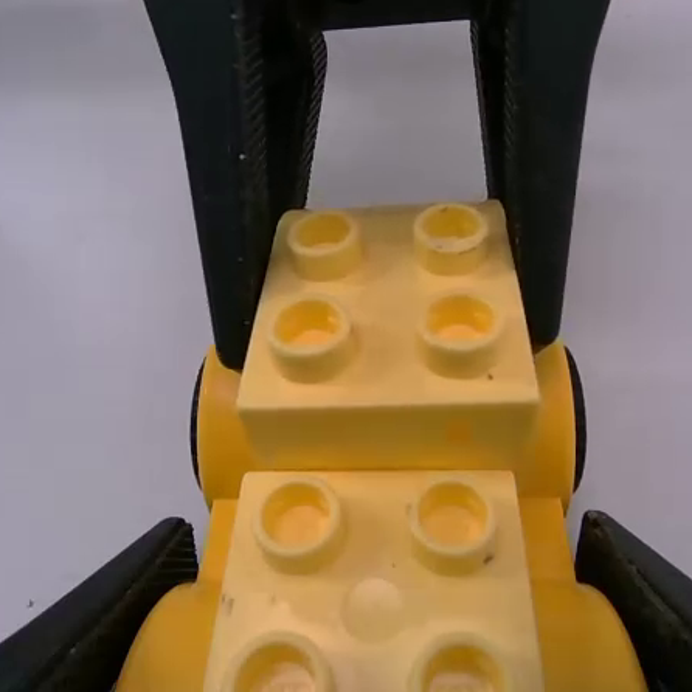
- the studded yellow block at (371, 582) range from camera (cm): 6.3
